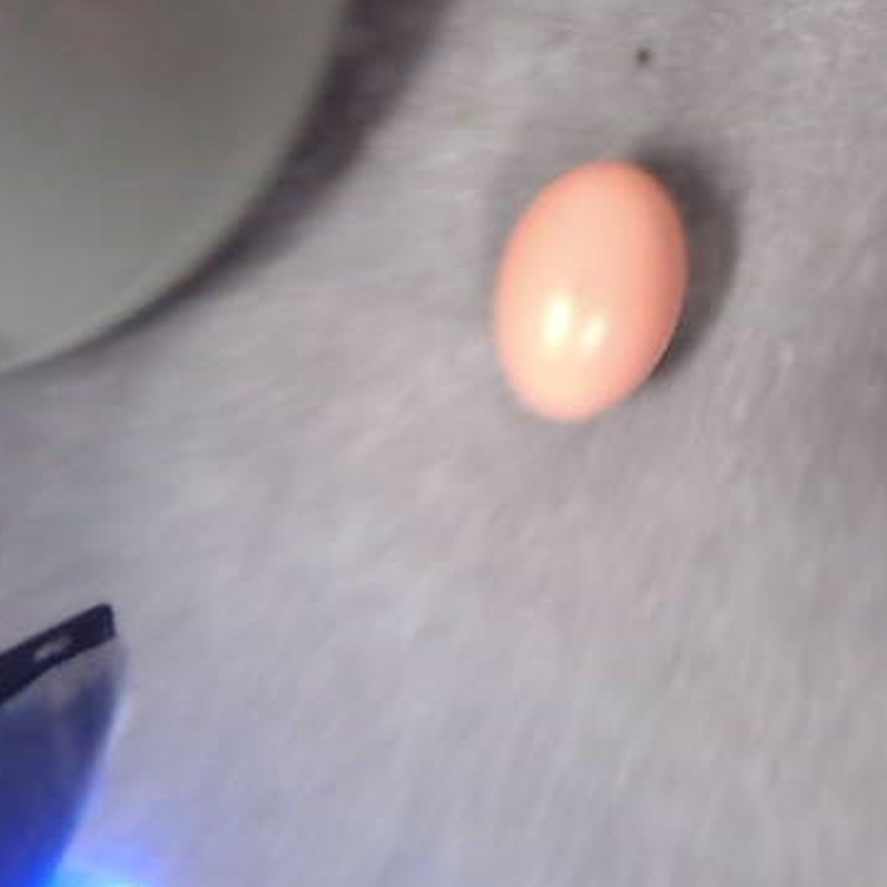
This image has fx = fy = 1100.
Question: How far does the arm still need to advance before the fingertips are even with the egg? (Unit: mm)
Answer: Roughly 125 millimetres

Question: how far is the egg off the gripper centerline, left or right? (Unit: mm)
Answer: 17 millimetres right

